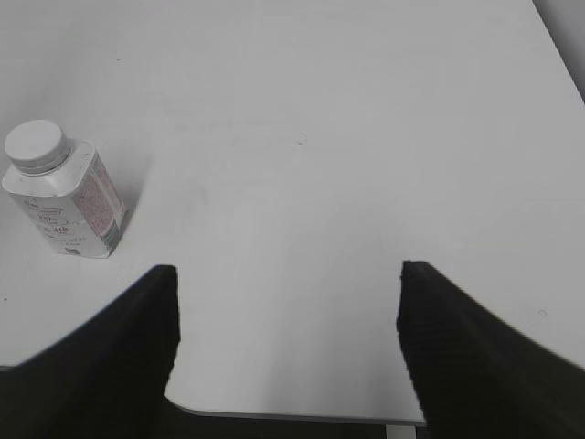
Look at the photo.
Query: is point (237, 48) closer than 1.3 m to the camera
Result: Yes.
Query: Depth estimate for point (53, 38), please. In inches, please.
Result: 23.6 in.
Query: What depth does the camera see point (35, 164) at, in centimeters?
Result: 31.4 cm.
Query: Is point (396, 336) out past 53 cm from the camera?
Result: No.
